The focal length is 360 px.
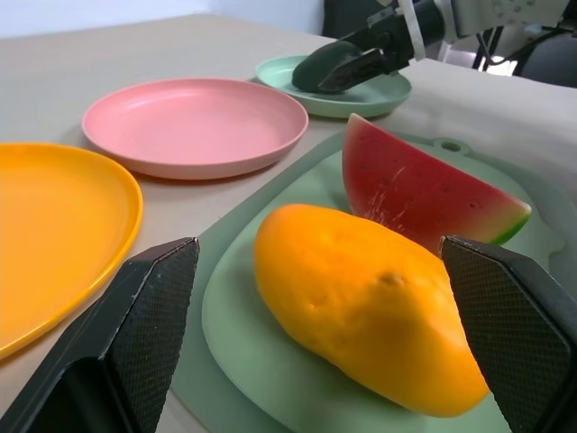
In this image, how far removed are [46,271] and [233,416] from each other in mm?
128

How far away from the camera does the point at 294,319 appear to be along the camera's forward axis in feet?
0.418

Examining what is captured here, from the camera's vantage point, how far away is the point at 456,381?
0.346ft

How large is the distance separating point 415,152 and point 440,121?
0.218 meters

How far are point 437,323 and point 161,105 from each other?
346 mm

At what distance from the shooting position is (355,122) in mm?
235

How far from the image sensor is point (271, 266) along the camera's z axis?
0.447 ft

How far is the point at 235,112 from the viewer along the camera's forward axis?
369mm

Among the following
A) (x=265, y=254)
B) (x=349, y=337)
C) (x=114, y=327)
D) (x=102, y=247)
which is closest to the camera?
(x=114, y=327)

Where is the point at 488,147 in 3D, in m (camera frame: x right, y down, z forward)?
(0.193, -0.069, 0.343)

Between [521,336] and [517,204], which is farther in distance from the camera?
[517,204]

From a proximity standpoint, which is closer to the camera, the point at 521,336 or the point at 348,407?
the point at 521,336

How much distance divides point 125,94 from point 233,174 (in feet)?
0.569

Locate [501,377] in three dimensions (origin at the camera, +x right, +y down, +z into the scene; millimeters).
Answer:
(45, 34, 74)

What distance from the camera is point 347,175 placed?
9.24 inches

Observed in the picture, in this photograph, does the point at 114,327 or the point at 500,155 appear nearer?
the point at 114,327

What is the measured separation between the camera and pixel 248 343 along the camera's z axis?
15.5cm

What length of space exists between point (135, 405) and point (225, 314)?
0.104 m

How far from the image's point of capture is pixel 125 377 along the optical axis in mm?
60

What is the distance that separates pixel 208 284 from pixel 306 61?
31.5cm

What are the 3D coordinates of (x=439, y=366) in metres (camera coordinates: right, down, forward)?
(0.045, 0.045, 0.106)

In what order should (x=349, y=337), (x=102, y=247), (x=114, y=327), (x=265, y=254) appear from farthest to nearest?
(x=102, y=247) > (x=265, y=254) > (x=349, y=337) > (x=114, y=327)

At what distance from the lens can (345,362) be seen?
0.400 feet
